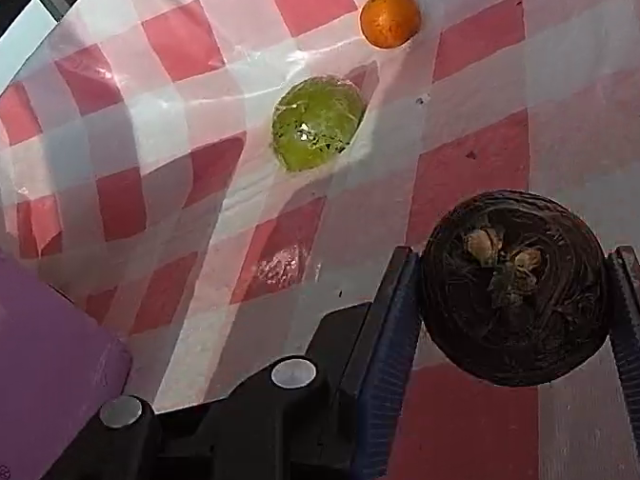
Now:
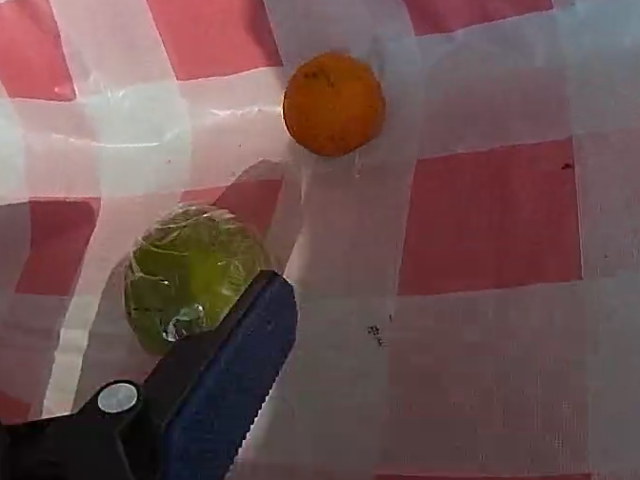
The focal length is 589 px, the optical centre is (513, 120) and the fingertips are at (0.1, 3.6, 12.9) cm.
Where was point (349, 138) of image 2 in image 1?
[403, 34]
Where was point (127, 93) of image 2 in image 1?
[260, 54]
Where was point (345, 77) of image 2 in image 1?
[394, 1]
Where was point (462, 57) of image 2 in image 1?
out of view
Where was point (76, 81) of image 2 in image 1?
[224, 53]
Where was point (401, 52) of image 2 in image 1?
out of view
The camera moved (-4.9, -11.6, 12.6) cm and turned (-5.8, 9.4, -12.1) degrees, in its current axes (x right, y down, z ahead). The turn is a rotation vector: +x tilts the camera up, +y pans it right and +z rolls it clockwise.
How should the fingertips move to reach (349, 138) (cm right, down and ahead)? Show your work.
In image 1: (403, 34)
Lens distortion: small
With the camera's turn undone = (403, 34) rotated by (5.8, -9.4, 12.1) degrees = (325, -66)
Parallax in y = -66 - 138 = -204 px
Pixels from centre = -66 - 120 = -186 px
Depth = (focal length × move down - pixels from centre × move ahead) / parallax = (589 × (-11.6) - (-186) × 12.6) / (-204) = (-6832.4 - (-2343.6)) / (-204) = -4488.8 / (-204) = 22.0 cm
Right of the camera ≈ -6.3 cm
Down from the camera ≈ 0.7 cm
From the fingertips = (right, down, depth) - fingertips = (-6.3, 0.7, 22.0) - (0.1, 3.6, 12.9) = (-6.4, -2.9, 9.1) cm
Between the fingers? no
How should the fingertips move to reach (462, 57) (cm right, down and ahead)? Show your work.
In image 1: out of view, so can't triangulate
Depth by eye ≈ 22.6 cm
Right of the camera = (x - centre x) × depth / focal length = (462 - 513) × 22.6 / 589 = -2.0 cm
Down from the camera = (y - centre y) × depth / focal length = (57 - 120) × 22.6 / 589 = -2.4 cm
From the fingertips = (right, down, depth) - fingertips = (-2.0, -2.4, 22.6) - (0.1, 3.6, 12.9) = (-2.1, -6.0, 9.7) cm
Between the fingers? no
